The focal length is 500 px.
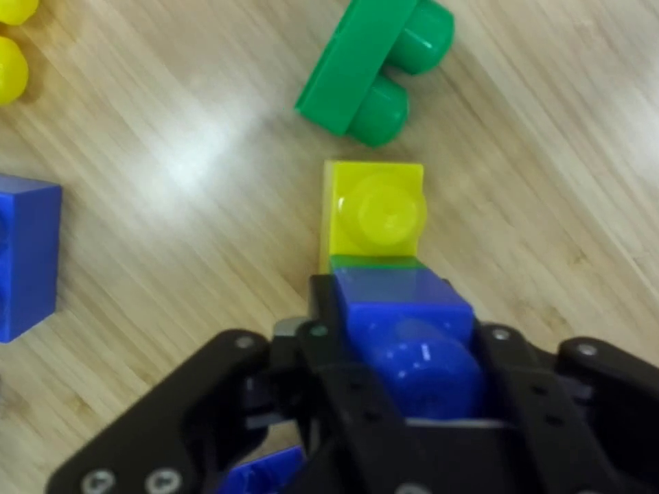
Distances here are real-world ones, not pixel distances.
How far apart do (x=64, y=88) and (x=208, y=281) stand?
0.344 ft

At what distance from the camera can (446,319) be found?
0.135 metres

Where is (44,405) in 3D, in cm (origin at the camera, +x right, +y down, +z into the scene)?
(-14.6, 8.2, 24.8)

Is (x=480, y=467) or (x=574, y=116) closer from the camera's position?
(x=480, y=467)

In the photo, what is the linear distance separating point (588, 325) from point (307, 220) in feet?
0.453

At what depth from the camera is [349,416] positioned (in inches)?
3.49

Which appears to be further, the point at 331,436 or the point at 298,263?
the point at 298,263

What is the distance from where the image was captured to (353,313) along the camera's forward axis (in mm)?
131

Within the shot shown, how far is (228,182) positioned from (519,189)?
0.127 meters

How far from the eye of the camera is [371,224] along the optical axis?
0.171 m

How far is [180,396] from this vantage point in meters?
0.097

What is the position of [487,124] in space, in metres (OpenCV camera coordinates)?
(0.066, -0.052, 0.219)

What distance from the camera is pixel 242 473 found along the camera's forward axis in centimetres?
22.4

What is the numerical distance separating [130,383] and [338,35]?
189 mm

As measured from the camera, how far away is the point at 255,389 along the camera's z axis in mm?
114

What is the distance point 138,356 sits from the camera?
0.794ft

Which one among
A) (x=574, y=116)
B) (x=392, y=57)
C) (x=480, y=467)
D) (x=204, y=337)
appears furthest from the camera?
(x=204, y=337)

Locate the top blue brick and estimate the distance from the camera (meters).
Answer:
(415, 343), 0.120 meters
